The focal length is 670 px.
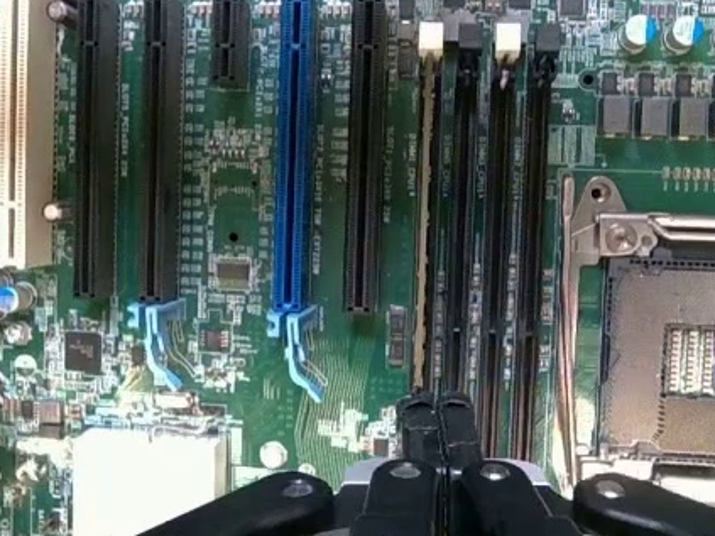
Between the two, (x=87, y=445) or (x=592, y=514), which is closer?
(x=592, y=514)

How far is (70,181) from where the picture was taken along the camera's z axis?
0.675 feet

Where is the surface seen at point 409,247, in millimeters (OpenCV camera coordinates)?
(15, -6, 195)

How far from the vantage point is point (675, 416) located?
18.8 cm

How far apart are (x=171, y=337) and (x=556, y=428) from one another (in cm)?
11.8

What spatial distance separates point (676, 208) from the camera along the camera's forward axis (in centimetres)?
18.5

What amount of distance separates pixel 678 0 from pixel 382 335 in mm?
128

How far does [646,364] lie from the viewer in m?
0.188

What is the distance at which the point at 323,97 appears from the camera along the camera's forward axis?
19.4 centimetres

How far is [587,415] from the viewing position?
0.191 meters

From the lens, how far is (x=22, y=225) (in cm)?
19.4

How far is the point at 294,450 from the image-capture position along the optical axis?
206 millimetres

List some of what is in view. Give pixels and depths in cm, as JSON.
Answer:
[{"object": "empty processor socket", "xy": [695, 352], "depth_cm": 18.7}, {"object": "ram", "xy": [426, 224], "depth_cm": 17.3}]

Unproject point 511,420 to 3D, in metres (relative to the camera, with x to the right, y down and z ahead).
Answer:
(0.045, 0.044, 0.194)

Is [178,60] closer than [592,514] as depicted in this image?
No

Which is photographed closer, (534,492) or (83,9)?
(534,492)

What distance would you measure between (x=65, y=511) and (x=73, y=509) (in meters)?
0.016

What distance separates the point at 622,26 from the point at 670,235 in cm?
6.0
